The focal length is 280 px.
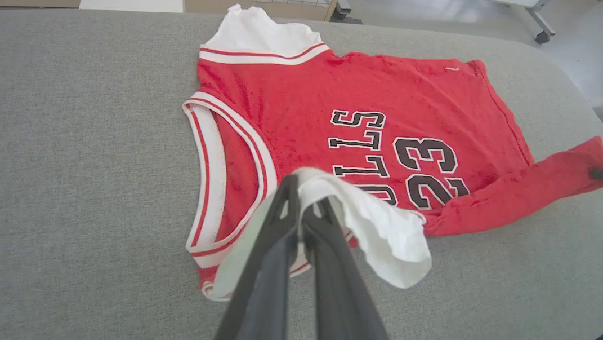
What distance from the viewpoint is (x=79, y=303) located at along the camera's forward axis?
19.0cm

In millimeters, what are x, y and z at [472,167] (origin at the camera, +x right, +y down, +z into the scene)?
(209, -4, 341)

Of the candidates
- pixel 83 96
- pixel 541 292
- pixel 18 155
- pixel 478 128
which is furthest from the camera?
pixel 478 128

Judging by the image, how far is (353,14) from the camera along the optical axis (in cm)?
104.3

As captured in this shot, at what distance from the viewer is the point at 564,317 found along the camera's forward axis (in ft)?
1.03

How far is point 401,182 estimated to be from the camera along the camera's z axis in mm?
302

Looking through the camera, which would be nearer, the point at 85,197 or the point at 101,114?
the point at 85,197

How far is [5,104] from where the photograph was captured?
0.23 metres

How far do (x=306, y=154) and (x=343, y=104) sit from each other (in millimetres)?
89

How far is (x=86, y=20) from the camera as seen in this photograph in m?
0.30

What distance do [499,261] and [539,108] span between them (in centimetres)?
30.0

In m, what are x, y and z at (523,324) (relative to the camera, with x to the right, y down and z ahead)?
(0.240, 0.167, 0.297)

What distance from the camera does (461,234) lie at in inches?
11.94

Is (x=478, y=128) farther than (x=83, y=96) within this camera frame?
Yes

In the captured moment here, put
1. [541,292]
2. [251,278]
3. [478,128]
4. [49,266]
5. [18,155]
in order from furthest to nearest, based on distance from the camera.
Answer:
[478,128], [541,292], [18,155], [49,266], [251,278]

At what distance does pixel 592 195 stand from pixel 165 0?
92.0 cm

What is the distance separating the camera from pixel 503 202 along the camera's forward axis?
292mm

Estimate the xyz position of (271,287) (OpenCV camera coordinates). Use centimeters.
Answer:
(-0.7, 2.8, 6.5)

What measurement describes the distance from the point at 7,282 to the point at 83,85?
18.4cm

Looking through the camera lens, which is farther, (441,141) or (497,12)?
(497,12)

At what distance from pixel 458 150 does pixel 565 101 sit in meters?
0.34

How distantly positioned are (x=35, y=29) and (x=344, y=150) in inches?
14.68

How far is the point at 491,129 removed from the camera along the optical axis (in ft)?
1.25
